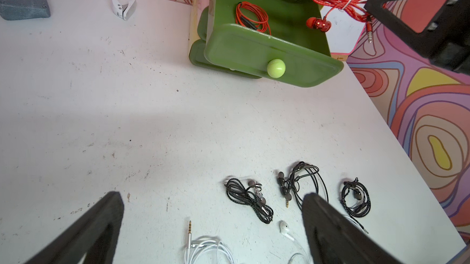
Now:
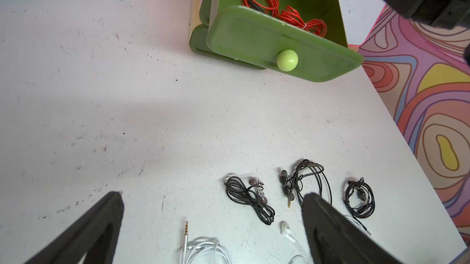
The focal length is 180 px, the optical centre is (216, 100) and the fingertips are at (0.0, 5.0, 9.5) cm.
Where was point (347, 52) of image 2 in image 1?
[329, 59]
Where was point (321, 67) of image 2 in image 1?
[310, 73]
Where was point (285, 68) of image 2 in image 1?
[274, 75]
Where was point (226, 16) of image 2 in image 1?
[221, 33]
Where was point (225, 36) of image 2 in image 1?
[221, 49]
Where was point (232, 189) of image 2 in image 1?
[232, 190]
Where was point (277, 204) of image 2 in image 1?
[275, 204]
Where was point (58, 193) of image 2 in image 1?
[71, 196]
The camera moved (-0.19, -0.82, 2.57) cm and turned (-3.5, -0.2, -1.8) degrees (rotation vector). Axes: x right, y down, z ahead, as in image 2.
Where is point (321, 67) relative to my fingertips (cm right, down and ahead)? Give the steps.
In image 1: (310, 73)
Lens distortion: small
Corrected for the turn = (310, 73) rotated by (3.5, 0.2, 1.8) degrees = (313, 65)
Disparity in x = 313 - 321 = -8 px, too small to triangulate
Depth by eye ~ 23.4 cm
Right of the camera ~ 13.7 cm
Down from the camera ~ -4.1 cm
From the fingertips = (right, down, depth) - fingertips = (13.7, -4.1, 23.4) - (0.0, 5.0, 9.5) = (13.7, -9.1, 13.9) cm
Between the fingers? no
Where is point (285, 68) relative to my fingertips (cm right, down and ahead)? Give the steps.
In image 1: (274, 75)
Lens distortion: small
Corrected for the turn = (274, 75) rotated by (3.5, 0.2, 1.8) degrees = (276, 66)
Disparity in x = 276 - 285 = -9 px, too small to triangulate
Depth by eye ~ 21.3 cm
Right of the camera ~ 8.1 cm
Down from the camera ~ -3.6 cm
From the fingertips = (right, down, depth) - fingertips = (8.1, -3.6, 21.3) - (0.0, 5.0, 9.5) = (8.1, -8.6, 11.8) cm
Between the fingers? no
